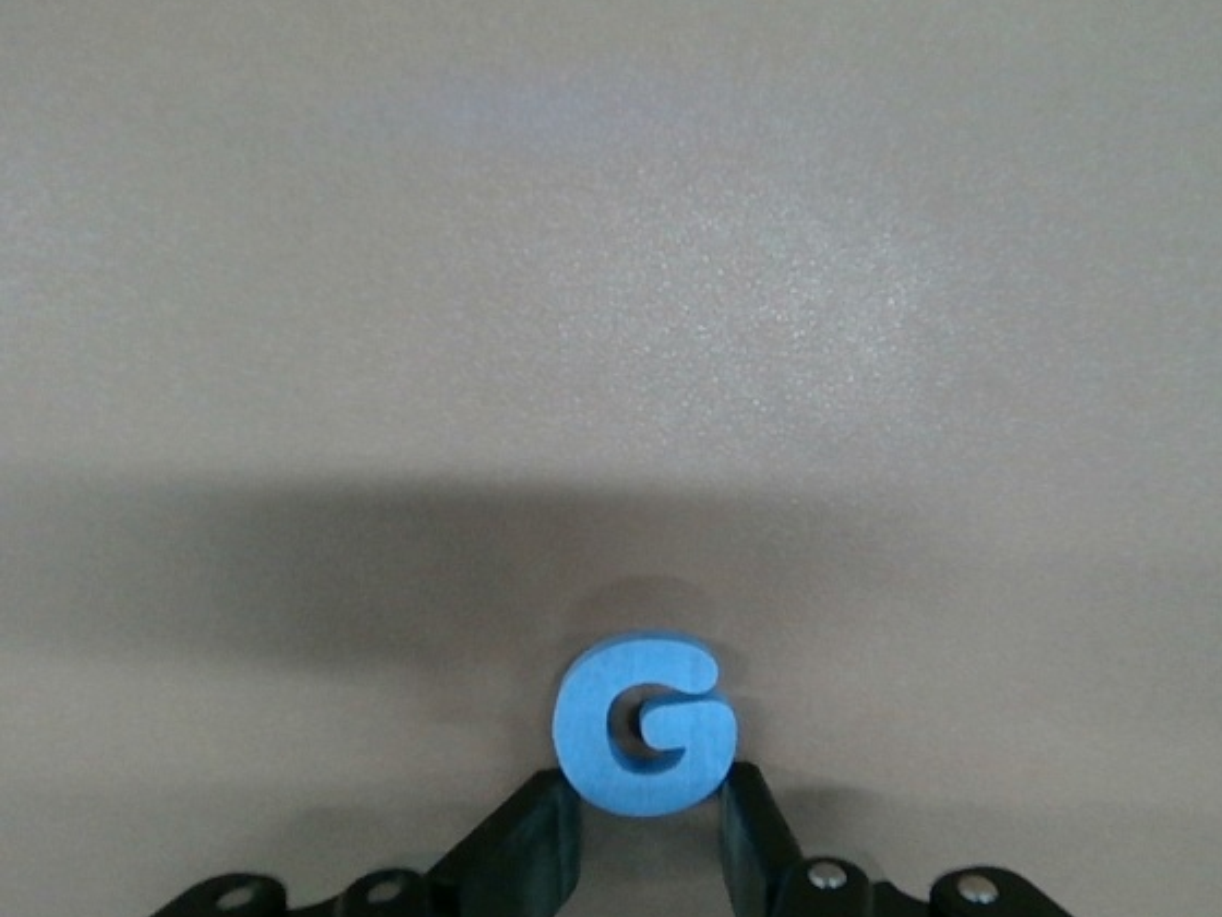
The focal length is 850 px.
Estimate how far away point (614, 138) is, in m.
0.14
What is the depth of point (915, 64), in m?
0.14
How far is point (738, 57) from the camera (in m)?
0.14
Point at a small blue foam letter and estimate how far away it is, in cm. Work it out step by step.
Position in the image: (686, 723)
Edge pixels: (553, 724), (736, 724)
Size in the image = 736 − 553 = 183 px
Physical size ≈ 3.1 cm
Depth = focal length × physical size ÷ size in the image = 850 × 3.1 ÷ 183 = 14.4 cm
